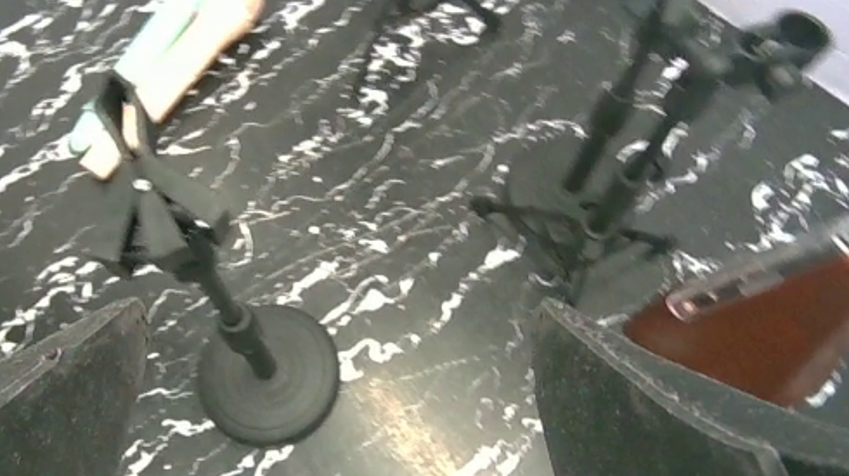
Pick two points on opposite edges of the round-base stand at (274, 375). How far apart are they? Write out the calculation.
Real span ~ 10.5 cm
Edges: (215, 422), (327, 335)
Span in the image = sqrt((327 - 215)**2 + (422 - 335)**2) = 142 px
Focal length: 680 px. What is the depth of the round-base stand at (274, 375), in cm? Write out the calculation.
Distance = focal length * real span / span in the image = 680 * 10.5 / 142 = 50.3 cm
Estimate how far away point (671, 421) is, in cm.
8.6
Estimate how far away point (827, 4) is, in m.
0.577
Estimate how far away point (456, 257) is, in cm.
56.2
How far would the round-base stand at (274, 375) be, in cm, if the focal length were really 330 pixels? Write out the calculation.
Distance = focal length * real span / span in the image = 330 * 10.5 / 142 = 24.4 cm
